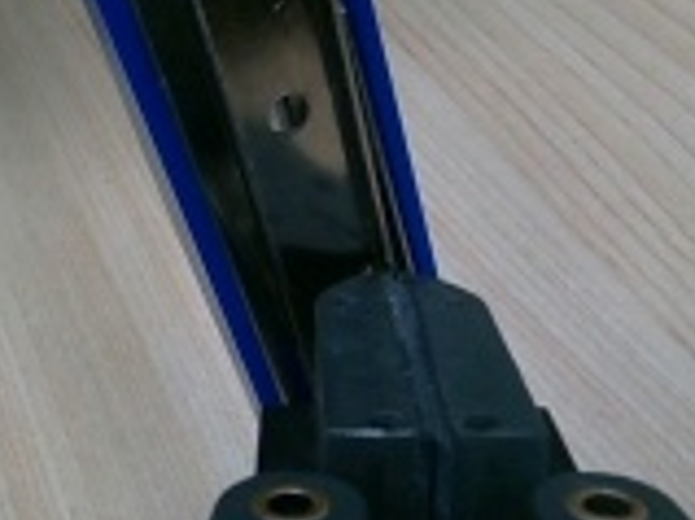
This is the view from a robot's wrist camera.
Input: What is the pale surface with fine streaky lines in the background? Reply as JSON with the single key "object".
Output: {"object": "wood-grain surface"}
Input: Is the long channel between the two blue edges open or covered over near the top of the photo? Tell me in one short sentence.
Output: It is open, with shiny metal showing inside.
Input: Depth estimate for the surface at (592, 443), please.
Output: Approximately 177 mm
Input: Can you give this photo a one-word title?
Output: Close-up
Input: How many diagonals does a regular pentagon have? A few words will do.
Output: Five diagonals
Input: Straight-line distance, the spot at (264, 50) to the surface at (592, 443)?
Output: Approximately 111 mm
